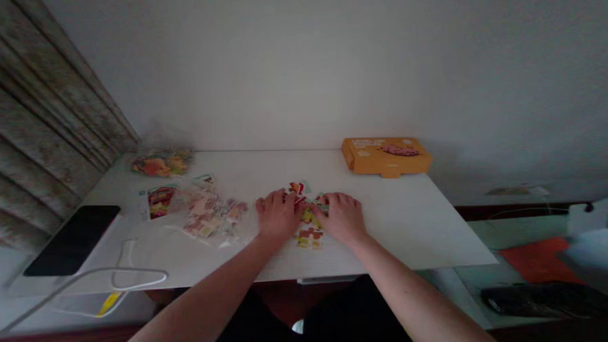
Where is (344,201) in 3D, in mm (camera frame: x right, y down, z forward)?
(90, 90, 491)

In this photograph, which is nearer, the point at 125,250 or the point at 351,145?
the point at 125,250

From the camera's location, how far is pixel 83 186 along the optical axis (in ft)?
1.621

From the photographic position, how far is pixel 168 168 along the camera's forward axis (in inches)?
21.68

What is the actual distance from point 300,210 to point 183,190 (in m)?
0.278

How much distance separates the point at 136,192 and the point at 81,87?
12.59 inches

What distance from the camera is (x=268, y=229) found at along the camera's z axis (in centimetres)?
41.8

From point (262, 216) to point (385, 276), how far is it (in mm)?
261

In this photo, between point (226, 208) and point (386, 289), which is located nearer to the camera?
point (386, 289)

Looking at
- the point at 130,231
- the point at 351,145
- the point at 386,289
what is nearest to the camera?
the point at 386,289

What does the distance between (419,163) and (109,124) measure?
834mm

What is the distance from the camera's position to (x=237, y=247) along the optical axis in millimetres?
398

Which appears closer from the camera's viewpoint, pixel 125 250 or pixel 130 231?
pixel 125 250

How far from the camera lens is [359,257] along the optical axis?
1.314 ft

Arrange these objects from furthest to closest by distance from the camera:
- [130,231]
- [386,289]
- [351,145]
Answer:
1. [351,145]
2. [130,231]
3. [386,289]

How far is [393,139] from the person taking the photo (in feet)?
2.275

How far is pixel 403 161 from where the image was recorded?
61.5cm

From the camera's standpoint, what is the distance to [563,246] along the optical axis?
0.600m

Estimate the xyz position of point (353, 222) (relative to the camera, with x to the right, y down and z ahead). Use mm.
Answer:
(102, 140, 449)

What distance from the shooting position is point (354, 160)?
59.9 cm

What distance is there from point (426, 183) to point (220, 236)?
554 mm

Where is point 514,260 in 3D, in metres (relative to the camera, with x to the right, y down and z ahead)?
(0.646, 0.367, 0.698)

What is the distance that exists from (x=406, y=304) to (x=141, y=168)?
682mm
